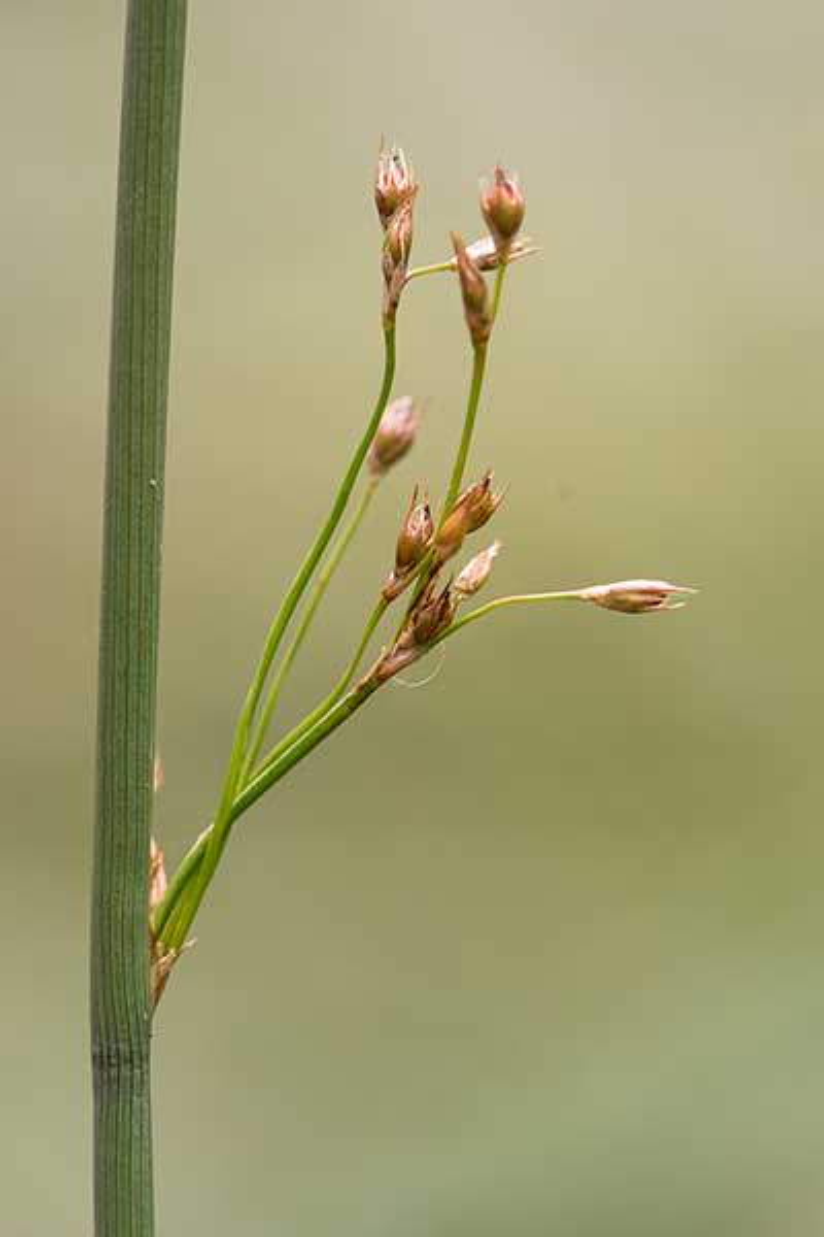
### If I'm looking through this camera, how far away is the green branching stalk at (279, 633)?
It's about 8.2 cm away.

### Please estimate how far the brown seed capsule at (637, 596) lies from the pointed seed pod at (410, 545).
Approximately 0.9 cm.

